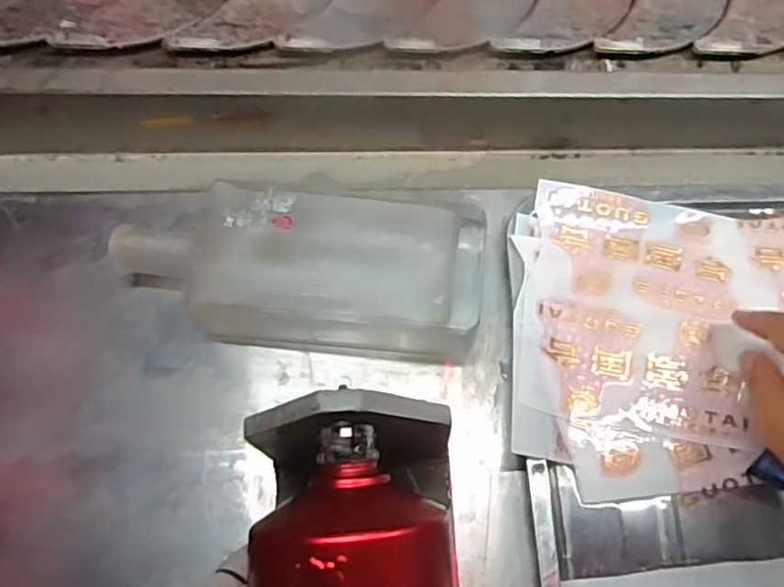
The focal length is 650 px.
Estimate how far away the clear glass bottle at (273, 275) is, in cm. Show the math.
Endpoints: (110, 258), (482, 284)
Physical size ≈ 23.3 cm
Size in the image = √((482 − 110)² + (284 − 258)²) = 373 px
Distance = focal length × physical size ÷ size in the image = 650 × 23.3 ÷ 373 = 40.6 cm
